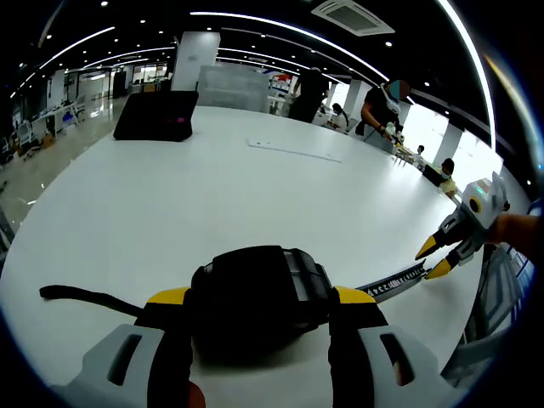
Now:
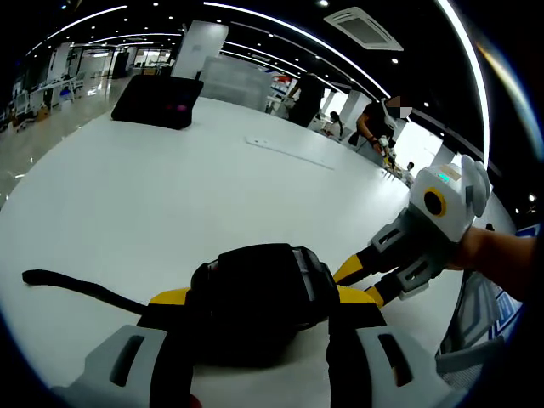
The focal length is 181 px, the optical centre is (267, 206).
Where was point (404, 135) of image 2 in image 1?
[410, 118]
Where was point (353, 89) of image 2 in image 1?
[353, 79]
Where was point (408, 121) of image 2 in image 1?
[412, 104]
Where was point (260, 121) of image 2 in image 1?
[263, 123]
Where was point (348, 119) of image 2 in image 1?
[352, 109]
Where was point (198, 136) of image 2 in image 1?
[200, 145]
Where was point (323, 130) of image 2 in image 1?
[329, 123]
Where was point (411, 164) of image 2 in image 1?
[421, 147]
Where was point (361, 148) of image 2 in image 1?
[369, 137]
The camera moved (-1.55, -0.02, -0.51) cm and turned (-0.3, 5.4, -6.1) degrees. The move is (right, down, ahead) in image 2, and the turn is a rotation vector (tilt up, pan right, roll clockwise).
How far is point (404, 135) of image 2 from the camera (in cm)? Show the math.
In image 1: (410, 118)
Lens distortion: too large to triangulate
Estimated depth ≈ 430.4 cm
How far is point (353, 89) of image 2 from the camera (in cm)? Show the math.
In image 1: (353, 79)
Lens distortion: too large to triangulate
Estimated depth ≈ 462.6 cm
